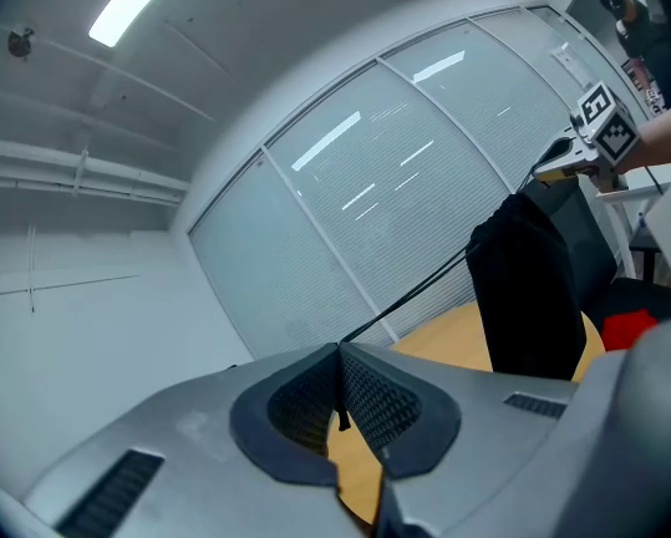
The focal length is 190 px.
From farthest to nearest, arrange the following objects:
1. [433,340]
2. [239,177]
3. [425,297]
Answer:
[239,177] → [425,297] → [433,340]

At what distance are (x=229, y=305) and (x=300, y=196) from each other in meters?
1.060

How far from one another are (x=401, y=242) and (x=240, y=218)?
114.1 cm

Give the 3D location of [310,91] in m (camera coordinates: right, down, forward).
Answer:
(-0.176, -1.267, 1.007)

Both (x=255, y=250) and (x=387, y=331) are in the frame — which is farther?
(x=255, y=250)

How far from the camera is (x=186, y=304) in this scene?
130.5 centimetres

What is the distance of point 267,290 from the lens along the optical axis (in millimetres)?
1310

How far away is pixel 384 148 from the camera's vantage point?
3.187ft

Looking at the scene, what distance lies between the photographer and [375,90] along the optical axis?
0.911 metres

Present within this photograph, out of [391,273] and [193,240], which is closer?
[391,273]

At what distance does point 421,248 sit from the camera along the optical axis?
3.304 ft

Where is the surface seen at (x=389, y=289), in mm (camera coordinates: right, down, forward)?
(315, 123, 1088)

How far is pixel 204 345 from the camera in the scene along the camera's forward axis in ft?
4.111

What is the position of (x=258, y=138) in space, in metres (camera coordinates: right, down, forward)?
(-0.581, -0.969, 1.155)

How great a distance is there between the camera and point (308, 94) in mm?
1015

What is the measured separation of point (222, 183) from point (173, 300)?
1025 millimetres

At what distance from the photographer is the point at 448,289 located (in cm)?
99.5

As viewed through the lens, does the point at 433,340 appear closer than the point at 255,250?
Yes

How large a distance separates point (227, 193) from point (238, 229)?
1.066ft

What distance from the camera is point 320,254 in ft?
3.829

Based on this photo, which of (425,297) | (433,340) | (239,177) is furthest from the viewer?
(239,177)

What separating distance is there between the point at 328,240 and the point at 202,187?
1261 mm

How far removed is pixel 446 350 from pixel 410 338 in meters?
0.323
